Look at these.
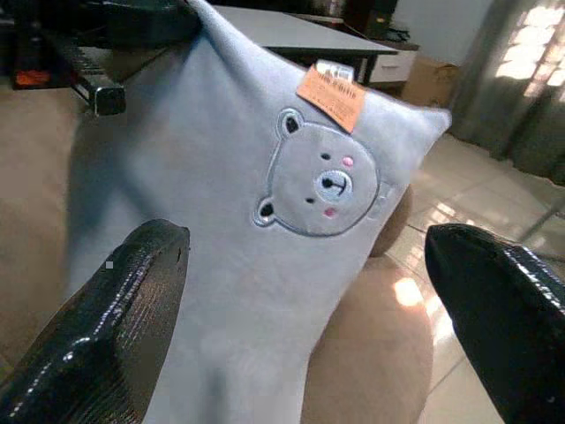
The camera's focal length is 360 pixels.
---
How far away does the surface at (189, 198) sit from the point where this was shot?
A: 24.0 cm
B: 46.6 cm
A: 24.0 cm
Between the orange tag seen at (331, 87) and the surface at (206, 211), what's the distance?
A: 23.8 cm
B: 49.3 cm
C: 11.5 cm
C: 11.5 cm
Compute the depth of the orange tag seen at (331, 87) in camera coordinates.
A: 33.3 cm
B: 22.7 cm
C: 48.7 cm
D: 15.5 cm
B: 22.7 cm
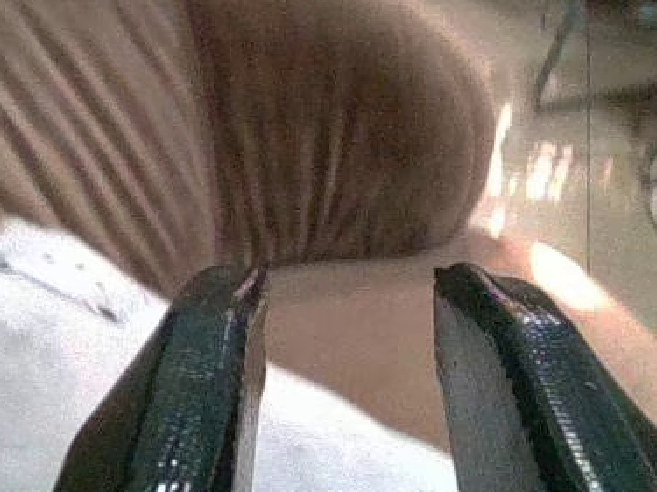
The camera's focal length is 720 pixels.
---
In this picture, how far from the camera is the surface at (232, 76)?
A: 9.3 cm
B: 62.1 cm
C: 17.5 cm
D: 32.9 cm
B: 62.1 cm
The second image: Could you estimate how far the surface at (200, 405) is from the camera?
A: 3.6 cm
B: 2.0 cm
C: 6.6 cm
C: 6.6 cm
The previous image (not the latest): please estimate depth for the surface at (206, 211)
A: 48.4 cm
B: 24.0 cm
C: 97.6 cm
B: 24.0 cm
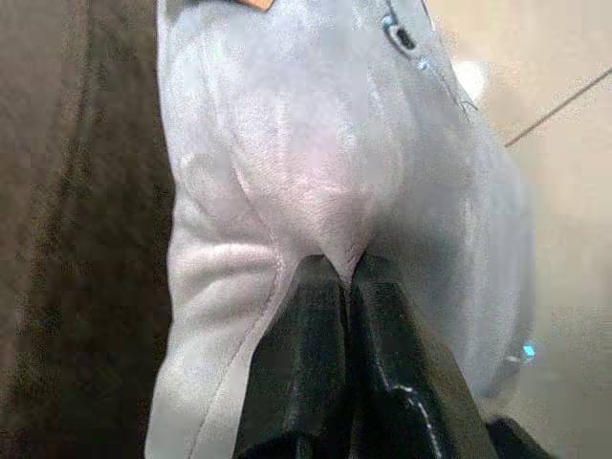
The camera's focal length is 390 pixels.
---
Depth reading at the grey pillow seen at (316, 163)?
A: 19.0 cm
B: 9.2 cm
B: 9.2 cm
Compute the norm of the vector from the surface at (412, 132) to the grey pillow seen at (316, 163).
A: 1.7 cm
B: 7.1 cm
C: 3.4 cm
C: 3.4 cm
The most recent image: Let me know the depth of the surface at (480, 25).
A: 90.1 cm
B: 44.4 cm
B: 44.4 cm
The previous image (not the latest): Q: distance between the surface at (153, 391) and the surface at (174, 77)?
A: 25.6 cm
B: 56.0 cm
B: 56.0 cm
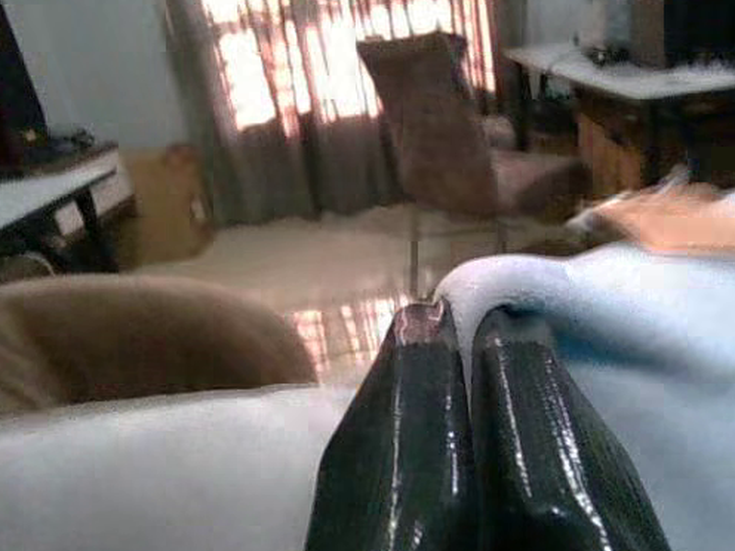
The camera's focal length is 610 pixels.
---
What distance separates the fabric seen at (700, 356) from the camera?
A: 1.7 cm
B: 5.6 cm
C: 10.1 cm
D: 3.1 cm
C: 10.1 cm
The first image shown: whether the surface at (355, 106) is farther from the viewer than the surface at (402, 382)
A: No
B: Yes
A: No
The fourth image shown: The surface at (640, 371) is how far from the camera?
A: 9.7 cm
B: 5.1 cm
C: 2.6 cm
A: 9.7 cm
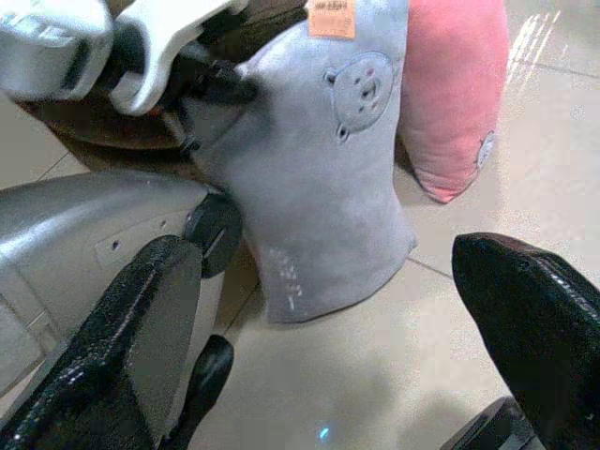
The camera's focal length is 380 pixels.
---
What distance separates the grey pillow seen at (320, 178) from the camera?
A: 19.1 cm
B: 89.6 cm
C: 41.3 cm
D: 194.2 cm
C: 41.3 cm
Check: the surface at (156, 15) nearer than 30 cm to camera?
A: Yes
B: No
A: Yes
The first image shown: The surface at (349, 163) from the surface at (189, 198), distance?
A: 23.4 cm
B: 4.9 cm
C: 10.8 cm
C: 10.8 cm
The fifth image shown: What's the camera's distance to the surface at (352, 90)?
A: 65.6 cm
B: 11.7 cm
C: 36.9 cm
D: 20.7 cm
C: 36.9 cm
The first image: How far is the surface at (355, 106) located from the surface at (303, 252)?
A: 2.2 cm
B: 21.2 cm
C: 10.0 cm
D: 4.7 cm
C: 10.0 cm
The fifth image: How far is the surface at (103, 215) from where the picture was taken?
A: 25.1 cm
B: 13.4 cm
A: 25.1 cm
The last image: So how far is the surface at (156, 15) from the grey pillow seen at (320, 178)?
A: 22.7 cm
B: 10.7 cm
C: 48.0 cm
A: 22.7 cm
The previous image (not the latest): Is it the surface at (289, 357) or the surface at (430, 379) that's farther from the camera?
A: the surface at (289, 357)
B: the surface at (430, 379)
A: the surface at (289, 357)
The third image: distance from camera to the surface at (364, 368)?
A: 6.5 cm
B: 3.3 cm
A: 6.5 cm
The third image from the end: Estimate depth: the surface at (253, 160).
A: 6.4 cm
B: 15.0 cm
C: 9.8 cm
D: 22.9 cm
C: 9.8 cm
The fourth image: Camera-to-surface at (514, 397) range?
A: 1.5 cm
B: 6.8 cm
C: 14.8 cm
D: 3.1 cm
B: 6.8 cm
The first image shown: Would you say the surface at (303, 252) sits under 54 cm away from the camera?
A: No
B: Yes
B: Yes
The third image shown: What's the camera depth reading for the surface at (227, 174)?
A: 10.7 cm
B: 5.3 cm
A: 10.7 cm
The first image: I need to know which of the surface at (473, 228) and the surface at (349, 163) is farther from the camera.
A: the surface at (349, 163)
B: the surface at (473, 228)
A: the surface at (349, 163)
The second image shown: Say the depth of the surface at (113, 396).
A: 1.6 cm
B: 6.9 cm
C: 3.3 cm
B: 6.9 cm
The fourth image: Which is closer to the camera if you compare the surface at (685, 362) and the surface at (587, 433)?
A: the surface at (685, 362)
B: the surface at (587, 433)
B: the surface at (587, 433)
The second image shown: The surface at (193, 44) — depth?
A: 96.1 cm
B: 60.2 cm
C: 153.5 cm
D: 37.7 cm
B: 60.2 cm
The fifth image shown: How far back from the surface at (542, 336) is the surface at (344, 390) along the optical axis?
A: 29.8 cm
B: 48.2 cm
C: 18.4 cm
B: 48.2 cm
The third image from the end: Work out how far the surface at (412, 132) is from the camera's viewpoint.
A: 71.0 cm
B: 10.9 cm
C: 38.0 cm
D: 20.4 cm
B: 10.9 cm
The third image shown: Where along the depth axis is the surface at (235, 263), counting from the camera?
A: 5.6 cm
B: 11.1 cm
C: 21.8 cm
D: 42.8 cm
B: 11.1 cm
